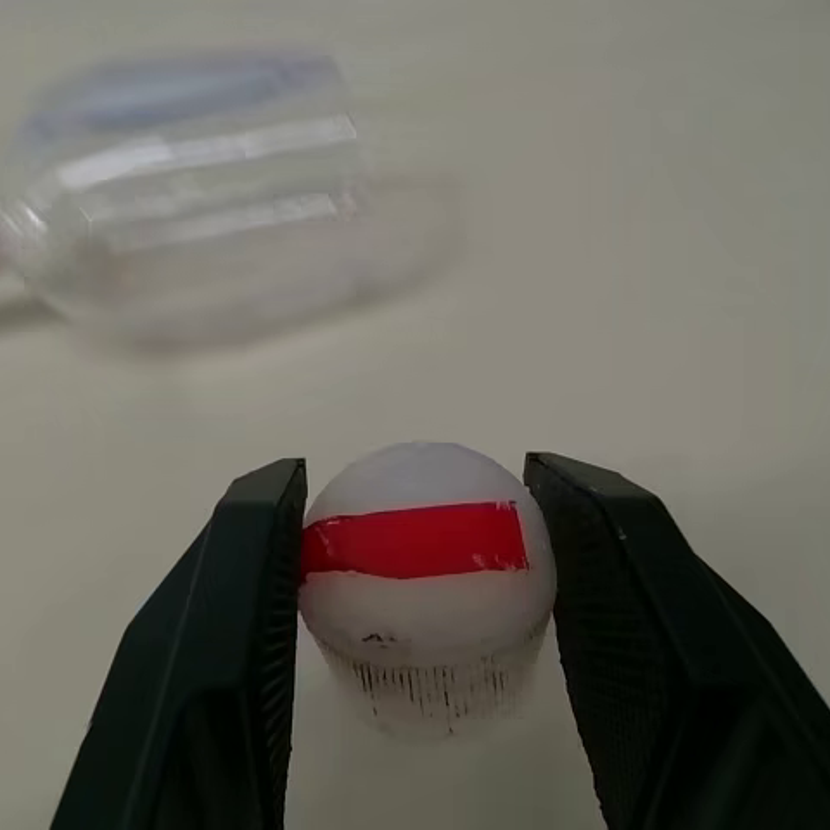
- What depth would a depth sensor at the camera report for the white cap? Measure in inches.
- 2.9 in
- narrower than 0.54 in, the white cap? True or false?
- false
